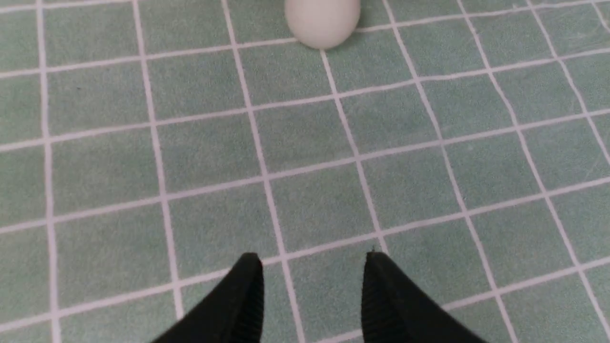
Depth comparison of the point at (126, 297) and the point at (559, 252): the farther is the point at (559, 252).
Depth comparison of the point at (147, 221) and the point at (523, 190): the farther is the point at (523, 190).
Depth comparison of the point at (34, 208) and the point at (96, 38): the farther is the point at (96, 38).
